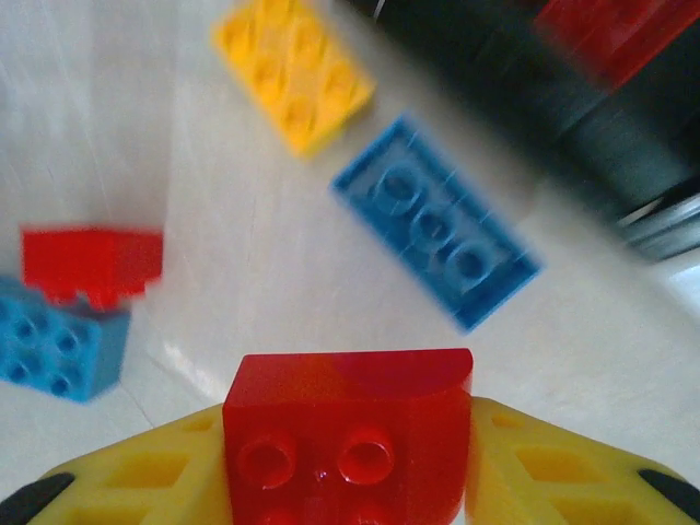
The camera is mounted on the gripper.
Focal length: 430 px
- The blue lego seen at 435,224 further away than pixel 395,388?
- yes
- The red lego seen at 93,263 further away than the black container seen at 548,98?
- yes
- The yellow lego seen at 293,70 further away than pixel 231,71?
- no
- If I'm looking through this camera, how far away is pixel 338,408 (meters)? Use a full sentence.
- The z-distance from the camera to pixel 338,408 is 0.071 meters.
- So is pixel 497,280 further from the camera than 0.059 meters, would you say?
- yes
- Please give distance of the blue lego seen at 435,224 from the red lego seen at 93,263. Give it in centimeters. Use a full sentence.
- Measured in 3D, the distance from the blue lego seen at 435,224 to the red lego seen at 93,263 is 10.8 centimeters.
